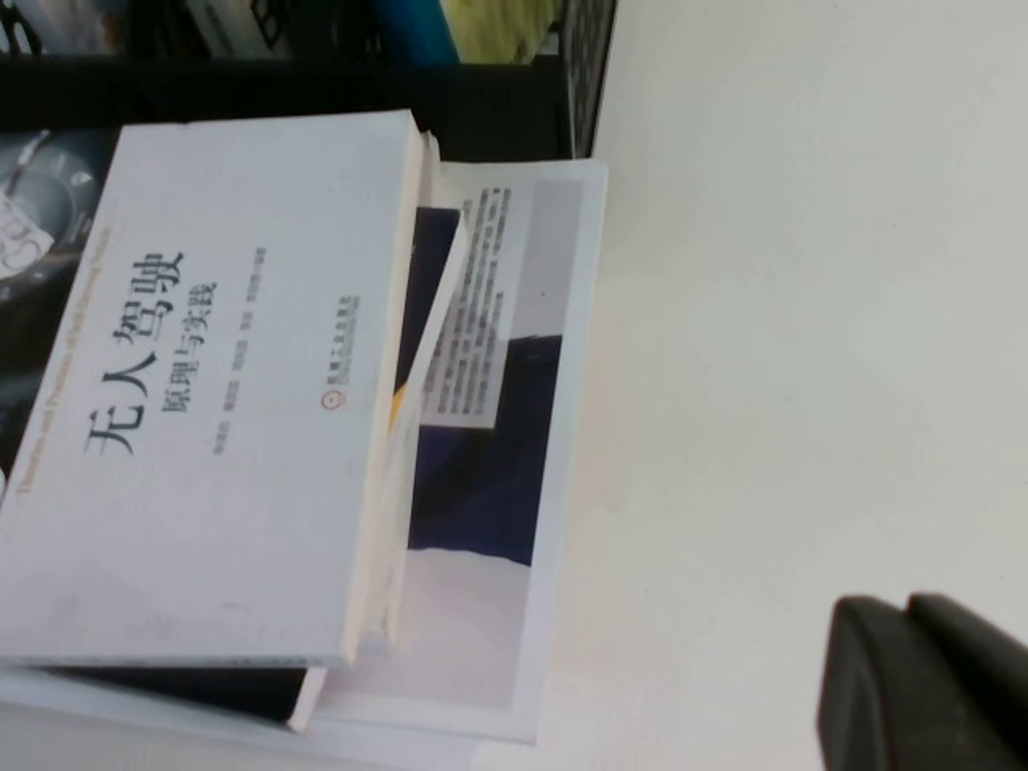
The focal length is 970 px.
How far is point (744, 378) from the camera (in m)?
0.379
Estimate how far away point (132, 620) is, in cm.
25.9
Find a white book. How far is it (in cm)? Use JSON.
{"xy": [195, 485], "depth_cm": 27.7}
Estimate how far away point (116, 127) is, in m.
0.357
